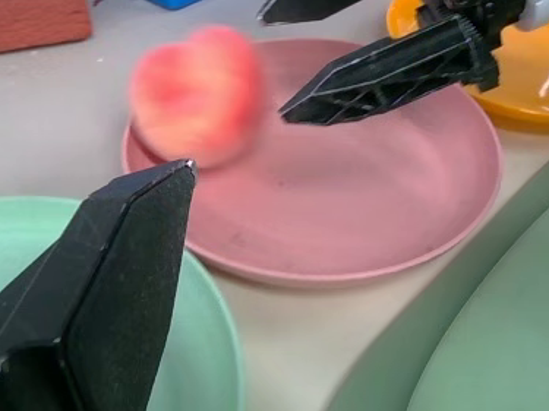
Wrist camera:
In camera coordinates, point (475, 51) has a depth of 21 centimetres.
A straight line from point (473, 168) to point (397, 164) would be 4 centimetres long.
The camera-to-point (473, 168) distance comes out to 29 centimetres.
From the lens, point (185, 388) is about 21 centimetres away.
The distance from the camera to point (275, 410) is 22 centimetres.
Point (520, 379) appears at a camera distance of 22 centimetres.
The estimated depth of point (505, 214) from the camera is 28 centimetres.
